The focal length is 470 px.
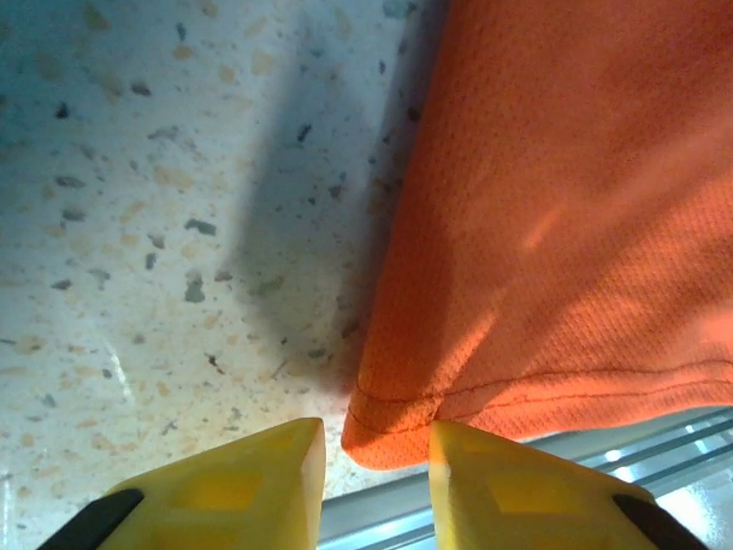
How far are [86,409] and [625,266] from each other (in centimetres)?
10.5

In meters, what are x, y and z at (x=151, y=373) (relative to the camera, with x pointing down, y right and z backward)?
(0.016, -0.034, -0.074)

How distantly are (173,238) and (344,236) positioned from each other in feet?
0.082

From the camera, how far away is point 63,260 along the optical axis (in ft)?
0.192

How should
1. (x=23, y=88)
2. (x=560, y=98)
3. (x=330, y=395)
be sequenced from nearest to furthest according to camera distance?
(x=23, y=88) < (x=560, y=98) < (x=330, y=395)

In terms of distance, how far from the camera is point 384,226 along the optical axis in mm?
76

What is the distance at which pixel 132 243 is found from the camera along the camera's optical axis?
0.200ft

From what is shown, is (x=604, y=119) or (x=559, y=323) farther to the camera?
(x=559, y=323)

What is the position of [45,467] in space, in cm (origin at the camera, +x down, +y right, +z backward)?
(3.1, -5.2, -7.6)

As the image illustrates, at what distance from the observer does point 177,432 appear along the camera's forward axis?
0.083m

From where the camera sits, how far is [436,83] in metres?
0.064

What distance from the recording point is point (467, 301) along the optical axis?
0.279 ft

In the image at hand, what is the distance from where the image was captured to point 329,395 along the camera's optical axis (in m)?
0.094

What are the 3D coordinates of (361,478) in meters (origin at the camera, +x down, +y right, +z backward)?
(0.051, -0.001, -0.118)

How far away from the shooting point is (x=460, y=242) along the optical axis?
77 millimetres

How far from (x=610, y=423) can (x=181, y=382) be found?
0.336 feet

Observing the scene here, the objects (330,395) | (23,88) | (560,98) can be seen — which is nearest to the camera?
(23,88)

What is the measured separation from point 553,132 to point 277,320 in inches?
2.14

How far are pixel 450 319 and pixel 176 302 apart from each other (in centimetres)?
4.6

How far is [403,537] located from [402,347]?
0.097 metres

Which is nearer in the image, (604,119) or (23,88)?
(23,88)

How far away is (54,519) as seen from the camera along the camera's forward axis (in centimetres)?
8.4

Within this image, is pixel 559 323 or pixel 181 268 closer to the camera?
pixel 181 268
